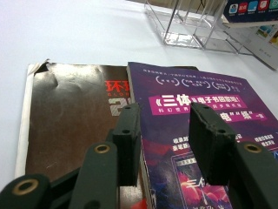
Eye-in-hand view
Q1. What is the depth value of the purple magazine at <164, 128>, in cm? Return JSON.
A1. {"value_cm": 17.5}

Q2. From the camera's viewpoint, is the spot at pixel <15, 175> closer in than the spot at pixel <74, 98>? Return JSON.
A2. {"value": true}

Q3. Please report the distance between the lens and the spot at pixel <182, 127>. In cm, please. Return JSON.
A3. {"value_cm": 18.1}

